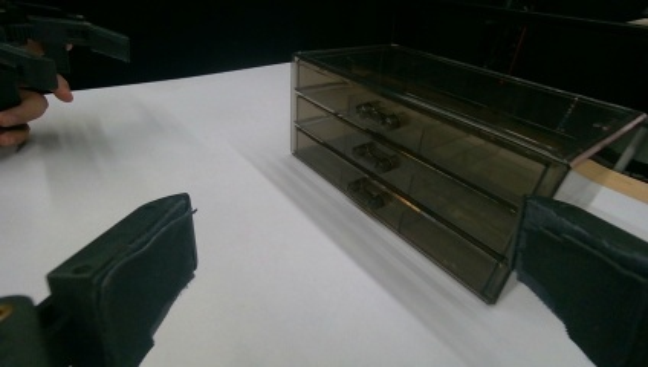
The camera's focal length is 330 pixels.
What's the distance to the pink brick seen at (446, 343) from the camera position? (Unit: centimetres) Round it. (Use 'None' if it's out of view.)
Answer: None
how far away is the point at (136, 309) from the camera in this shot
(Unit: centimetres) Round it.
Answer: 6 cm.
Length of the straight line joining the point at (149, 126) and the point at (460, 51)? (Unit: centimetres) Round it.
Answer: 153 cm.
